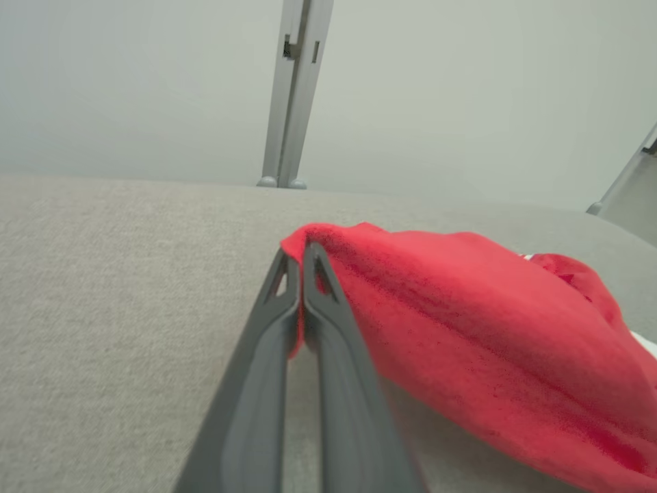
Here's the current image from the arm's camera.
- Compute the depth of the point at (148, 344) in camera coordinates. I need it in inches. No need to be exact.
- ~7 in
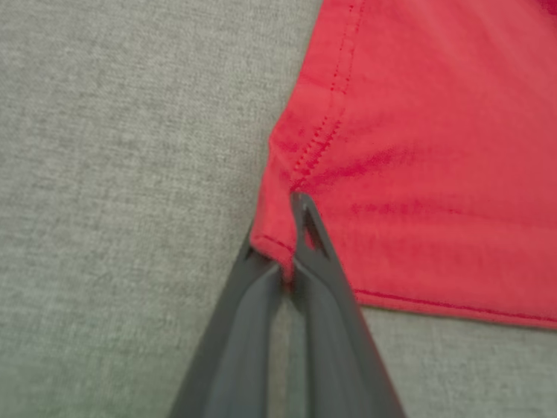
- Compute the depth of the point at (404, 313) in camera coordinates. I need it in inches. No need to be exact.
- ~4 in
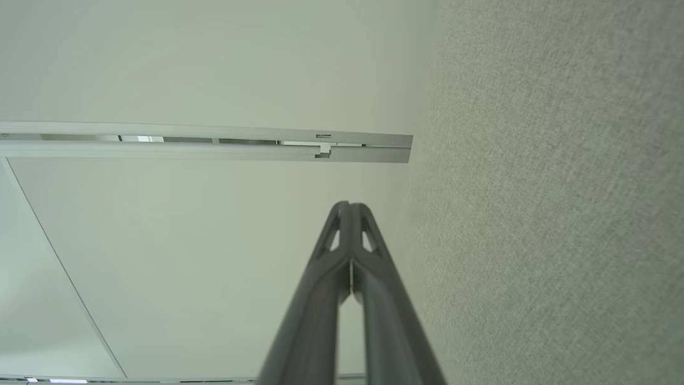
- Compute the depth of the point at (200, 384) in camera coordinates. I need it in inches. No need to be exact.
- ~42 in
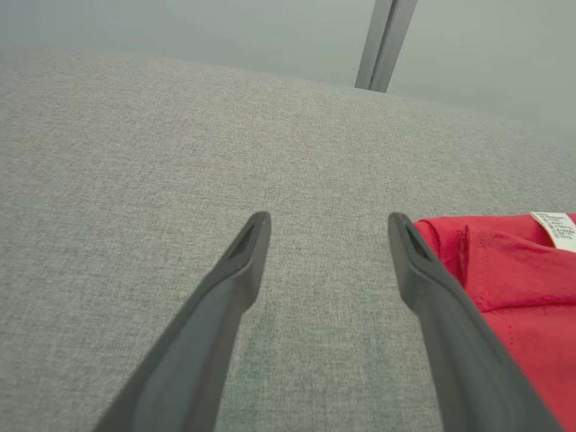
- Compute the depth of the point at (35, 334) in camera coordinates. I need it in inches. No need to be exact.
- ~5 in
